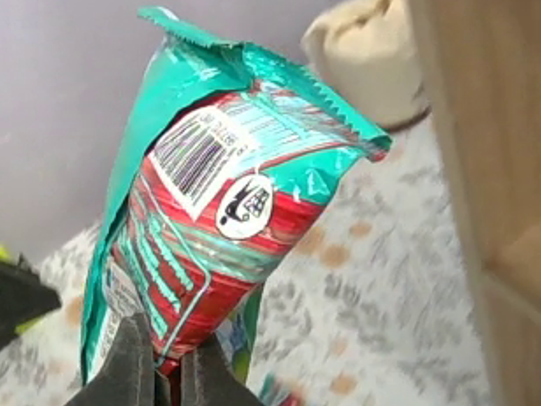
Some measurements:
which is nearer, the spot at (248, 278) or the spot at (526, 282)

the spot at (248, 278)

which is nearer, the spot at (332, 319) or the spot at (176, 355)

the spot at (176, 355)

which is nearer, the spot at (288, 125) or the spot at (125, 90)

the spot at (288, 125)

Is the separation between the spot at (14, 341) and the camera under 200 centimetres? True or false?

true

